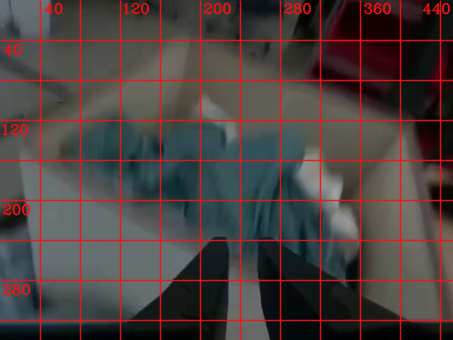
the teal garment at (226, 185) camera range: 292 millimeters
